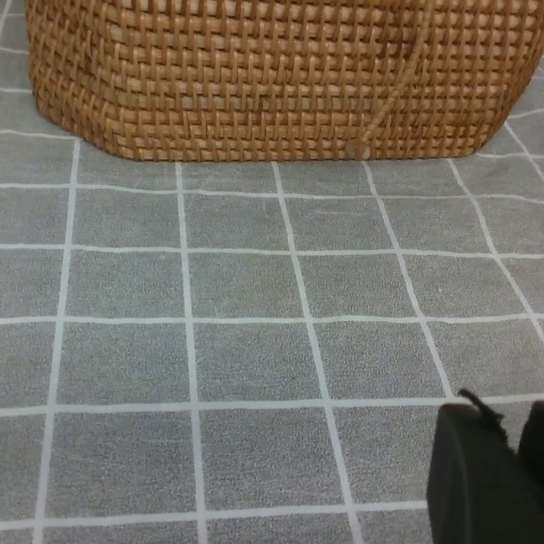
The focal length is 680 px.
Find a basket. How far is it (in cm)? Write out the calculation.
Location: (280, 76)
Endpoints: (30, 81), (529, 81)
Apparent span = 529 − 30 = 499 px
Real span ≈ 25.4 cm
Distance from the camera = focal length × real span ÷ apparent span = 680 × 25.4 ÷ 499 = 34.6 cm
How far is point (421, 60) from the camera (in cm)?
32.4
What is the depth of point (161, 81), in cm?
30.6
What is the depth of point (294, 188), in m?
0.337
